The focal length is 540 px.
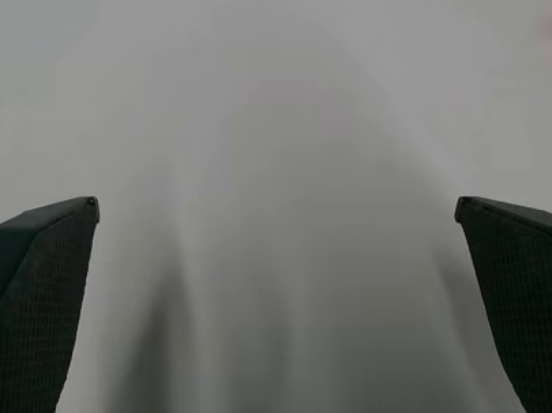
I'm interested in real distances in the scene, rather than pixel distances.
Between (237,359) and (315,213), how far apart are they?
4.7 centimetres

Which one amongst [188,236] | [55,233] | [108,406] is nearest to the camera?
[55,233]

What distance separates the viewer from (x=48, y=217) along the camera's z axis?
3.16 inches

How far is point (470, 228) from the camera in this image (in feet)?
0.325

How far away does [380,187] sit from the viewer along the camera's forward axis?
15.6cm

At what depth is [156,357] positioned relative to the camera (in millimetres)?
123

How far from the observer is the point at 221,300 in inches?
5.23

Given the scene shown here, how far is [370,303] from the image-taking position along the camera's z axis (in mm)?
131

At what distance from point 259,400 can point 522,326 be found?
5.8 cm

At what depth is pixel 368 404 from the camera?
11.6 cm

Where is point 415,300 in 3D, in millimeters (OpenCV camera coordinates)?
(32, 22, 129)

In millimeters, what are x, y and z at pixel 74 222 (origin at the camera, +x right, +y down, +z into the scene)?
(-34, 3, 88)

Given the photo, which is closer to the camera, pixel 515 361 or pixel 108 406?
pixel 515 361

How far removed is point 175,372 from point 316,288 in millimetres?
39

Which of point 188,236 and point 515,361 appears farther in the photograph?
point 188,236

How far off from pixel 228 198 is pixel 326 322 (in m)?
0.046

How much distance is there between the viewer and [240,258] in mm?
141

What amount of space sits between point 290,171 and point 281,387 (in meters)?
0.065

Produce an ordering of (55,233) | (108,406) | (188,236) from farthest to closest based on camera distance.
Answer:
1. (188,236)
2. (108,406)
3. (55,233)

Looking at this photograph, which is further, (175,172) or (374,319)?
(175,172)

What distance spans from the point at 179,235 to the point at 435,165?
3.04 inches

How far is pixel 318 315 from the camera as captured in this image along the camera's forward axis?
13.0 centimetres

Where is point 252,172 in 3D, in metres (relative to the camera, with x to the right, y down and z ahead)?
(-0.007, -0.010, 0.161)
